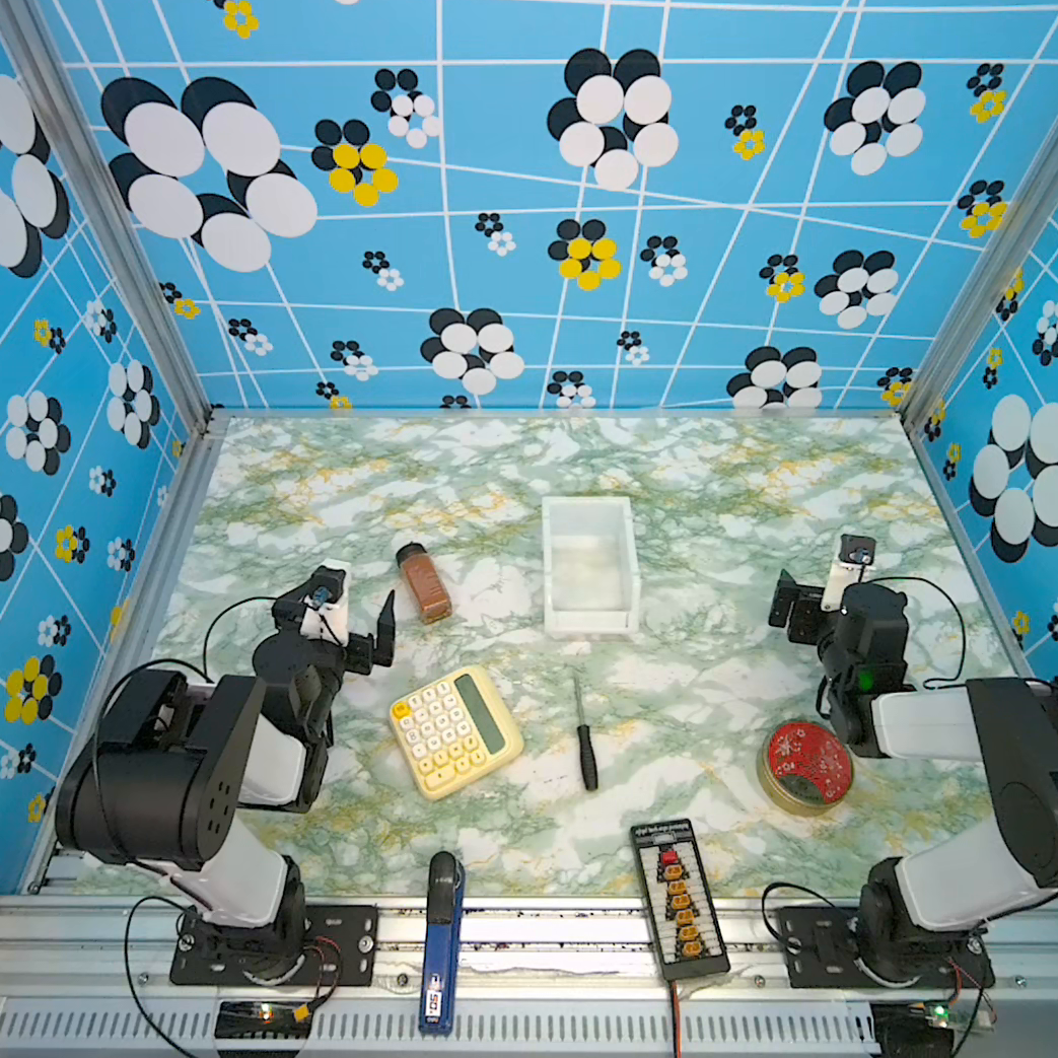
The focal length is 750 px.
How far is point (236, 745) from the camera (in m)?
0.508
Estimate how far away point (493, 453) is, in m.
1.172
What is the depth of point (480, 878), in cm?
79.5
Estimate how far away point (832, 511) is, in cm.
110.3
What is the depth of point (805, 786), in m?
0.816
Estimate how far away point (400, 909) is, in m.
0.786
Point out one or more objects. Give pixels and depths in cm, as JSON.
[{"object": "red round tin", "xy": [803, 768], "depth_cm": 83.0}, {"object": "black remote with orange buttons", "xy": [682, 908], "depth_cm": 75.5}, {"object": "blue black utility knife", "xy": [445, 872], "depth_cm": 75.1}, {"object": "brown spice jar", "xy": [428, 588], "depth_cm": 97.4}, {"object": "aluminium front rail", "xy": [574, 960], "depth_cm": 76.1}, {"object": "yellow calculator", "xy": [459, 730], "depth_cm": 86.9}]
